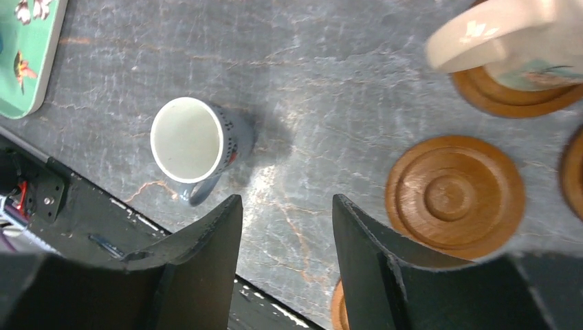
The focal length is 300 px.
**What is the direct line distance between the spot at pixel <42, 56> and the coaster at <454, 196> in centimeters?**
roughly 50.3 cm

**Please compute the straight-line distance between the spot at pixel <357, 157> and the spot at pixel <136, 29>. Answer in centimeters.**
roughly 29.7 cm

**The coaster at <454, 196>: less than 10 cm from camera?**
no

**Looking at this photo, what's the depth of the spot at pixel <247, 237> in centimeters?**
roughly 32.6 cm

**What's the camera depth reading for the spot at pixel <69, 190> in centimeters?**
roughly 39.9 cm

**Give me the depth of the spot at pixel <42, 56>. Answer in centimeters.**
roughly 37.7 cm

